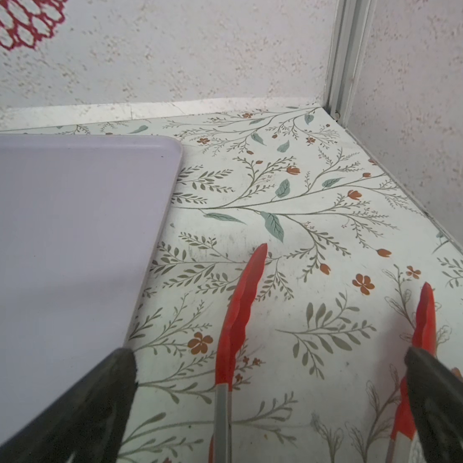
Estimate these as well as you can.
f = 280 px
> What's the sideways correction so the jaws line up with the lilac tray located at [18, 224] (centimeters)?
21.8 cm left
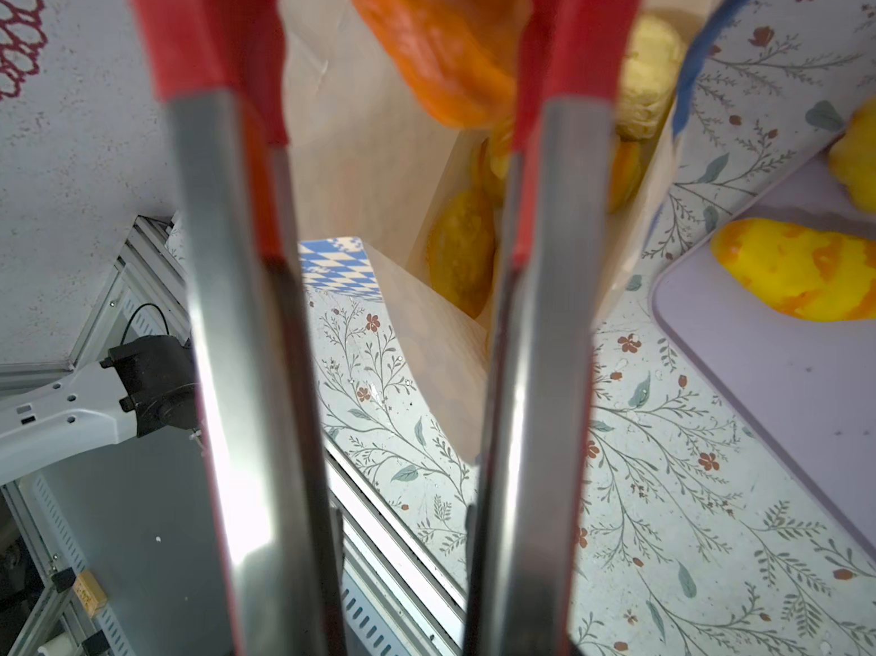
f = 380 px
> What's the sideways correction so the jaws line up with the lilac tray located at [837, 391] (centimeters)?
32.3 cm right
